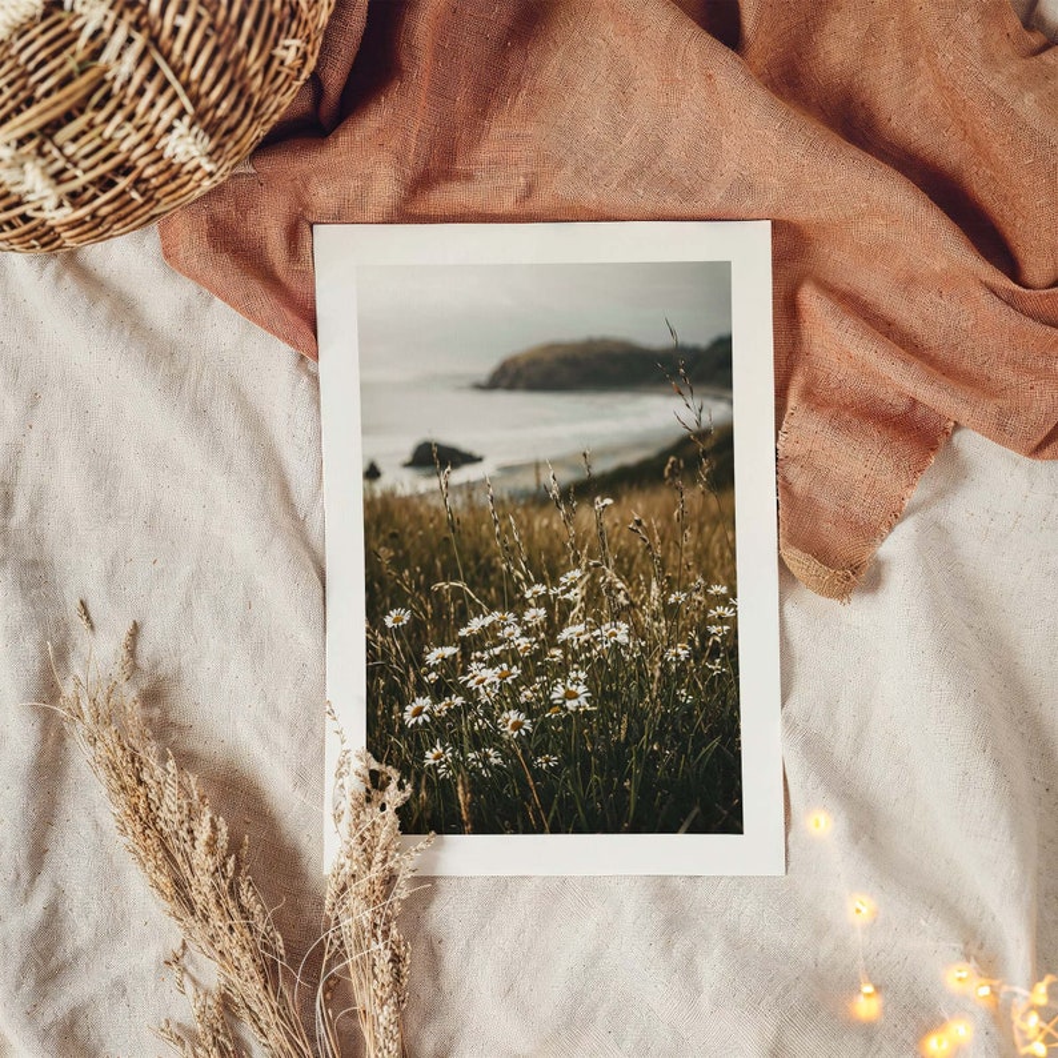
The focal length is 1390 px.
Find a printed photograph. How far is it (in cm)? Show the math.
Position in the image: (552, 545)
Edge pixels: (532, 265), (572, 829)
Size in the image = sqrt((572 - 532)^2 + (829 - 265)^2) = 565 px
Real size ≈ 25.8 cm
Depth = focal length * real size / size in the image = 1390 * 25.8 / 565 = 63.5 cm
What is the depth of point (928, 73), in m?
0.62
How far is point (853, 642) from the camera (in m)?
0.63
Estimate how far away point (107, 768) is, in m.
0.61
